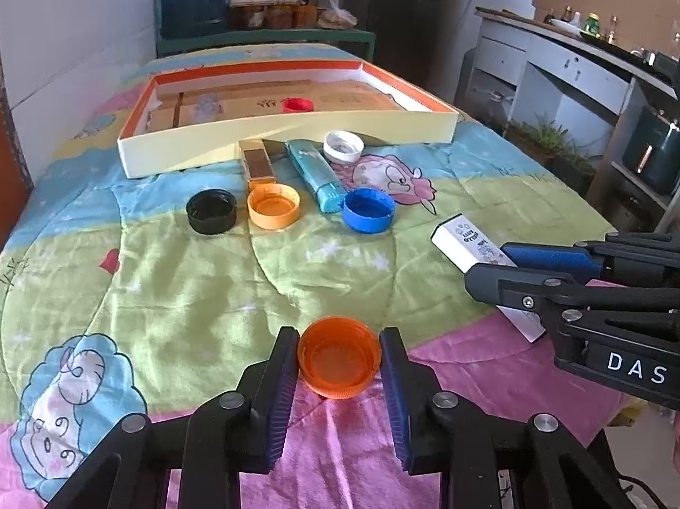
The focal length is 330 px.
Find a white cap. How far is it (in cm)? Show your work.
Position in the image: (343, 146)
Endpoints: (323, 142), (361, 152)
Size in pixels = √((361 − 323)² + (152 − 142)²) = 39 px
Actual size ≈ 3.2 cm
Distance from the camera = focal length × actual size / size in pixels = 330 × 3.2 / 39 = 27.1 cm
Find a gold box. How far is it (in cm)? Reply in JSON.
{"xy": [257, 162], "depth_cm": 21.1}
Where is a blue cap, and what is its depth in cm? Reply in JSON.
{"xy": [368, 210], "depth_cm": 20.3}
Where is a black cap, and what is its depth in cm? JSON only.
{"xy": [210, 211], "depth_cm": 18.4}
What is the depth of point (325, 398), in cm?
11.8
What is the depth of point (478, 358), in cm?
13.5
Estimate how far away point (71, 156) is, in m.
0.24
